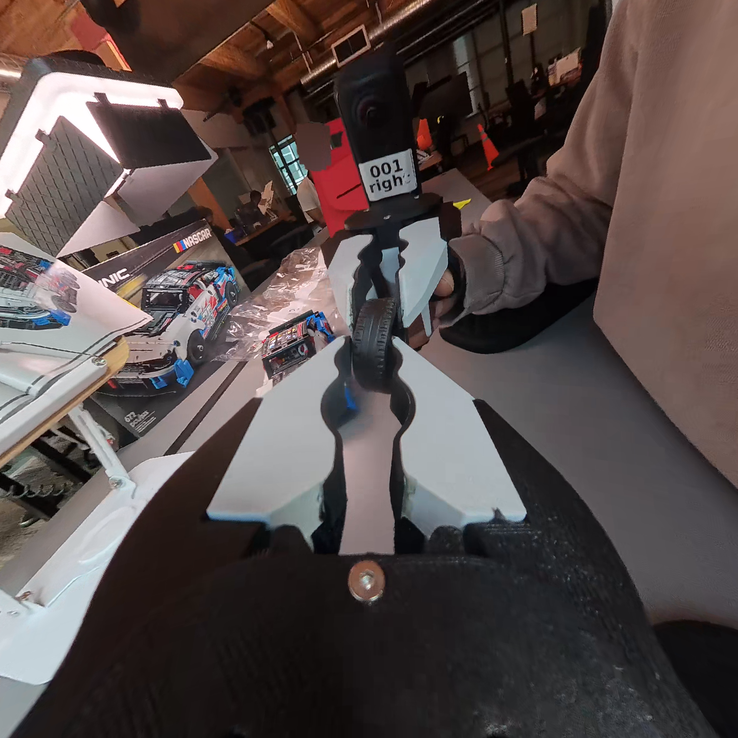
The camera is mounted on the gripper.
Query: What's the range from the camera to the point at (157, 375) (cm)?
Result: About 57cm.
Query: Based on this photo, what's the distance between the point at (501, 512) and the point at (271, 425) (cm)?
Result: My estimate is 6cm.
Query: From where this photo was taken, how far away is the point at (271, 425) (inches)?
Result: Maybe 3in.
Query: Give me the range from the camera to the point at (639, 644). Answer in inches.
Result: 2in from the camera.
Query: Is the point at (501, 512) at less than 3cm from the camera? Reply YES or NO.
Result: NO
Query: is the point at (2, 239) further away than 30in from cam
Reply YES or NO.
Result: NO
